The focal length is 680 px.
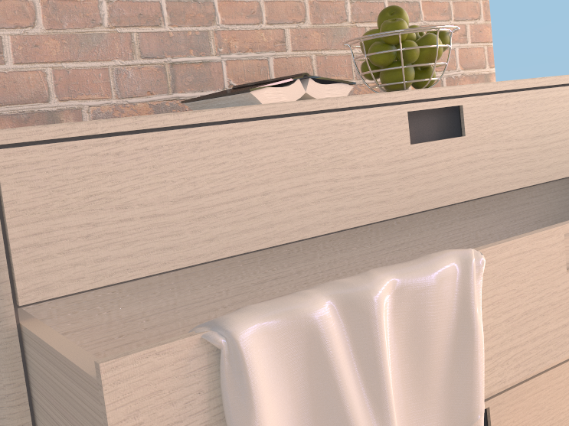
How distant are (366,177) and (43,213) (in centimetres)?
39

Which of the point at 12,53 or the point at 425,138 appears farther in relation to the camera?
the point at 12,53

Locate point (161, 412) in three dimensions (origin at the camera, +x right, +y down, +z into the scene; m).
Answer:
(-0.08, 0.14, 0.47)

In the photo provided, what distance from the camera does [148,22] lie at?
3.76 ft

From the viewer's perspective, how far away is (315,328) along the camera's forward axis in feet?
1.70

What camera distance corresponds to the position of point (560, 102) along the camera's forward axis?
3.47 feet

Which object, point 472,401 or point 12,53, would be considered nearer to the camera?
point 472,401

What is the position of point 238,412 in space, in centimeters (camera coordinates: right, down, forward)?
(-3, 14, 48)

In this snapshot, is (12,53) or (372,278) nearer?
(372,278)

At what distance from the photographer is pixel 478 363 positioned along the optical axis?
62 cm

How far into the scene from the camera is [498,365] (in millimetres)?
667

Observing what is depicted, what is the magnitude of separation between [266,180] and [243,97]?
0.51 feet

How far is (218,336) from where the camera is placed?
1.58 ft

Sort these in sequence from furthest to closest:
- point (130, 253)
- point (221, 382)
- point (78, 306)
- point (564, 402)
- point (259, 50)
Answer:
point (259, 50) > point (564, 402) > point (78, 306) > point (130, 253) > point (221, 382)

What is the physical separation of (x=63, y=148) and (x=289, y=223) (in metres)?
0.27

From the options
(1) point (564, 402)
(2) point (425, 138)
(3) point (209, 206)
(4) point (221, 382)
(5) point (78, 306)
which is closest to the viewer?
(4) point (221, 382)

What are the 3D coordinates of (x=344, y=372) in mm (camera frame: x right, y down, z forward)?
(46, 123, 532)

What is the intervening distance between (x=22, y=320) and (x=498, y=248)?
0.46 m

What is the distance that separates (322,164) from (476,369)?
30 cm

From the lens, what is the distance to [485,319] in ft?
2.14

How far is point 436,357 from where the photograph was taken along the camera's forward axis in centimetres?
61

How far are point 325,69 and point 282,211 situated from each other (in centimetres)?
67

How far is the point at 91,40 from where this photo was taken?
3.59ft
